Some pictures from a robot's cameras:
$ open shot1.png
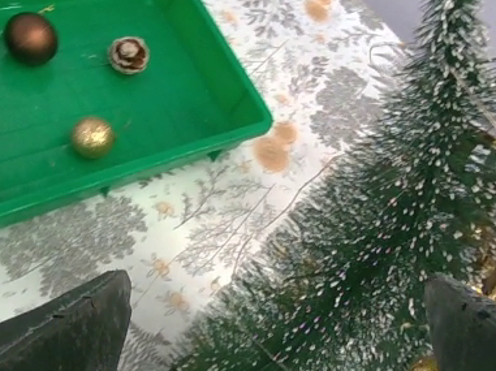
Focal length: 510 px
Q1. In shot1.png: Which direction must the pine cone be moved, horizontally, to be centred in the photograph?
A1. Right

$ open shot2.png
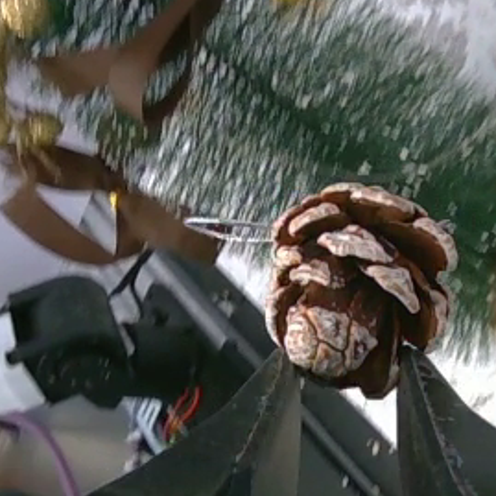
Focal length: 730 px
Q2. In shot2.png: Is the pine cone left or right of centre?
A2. Right

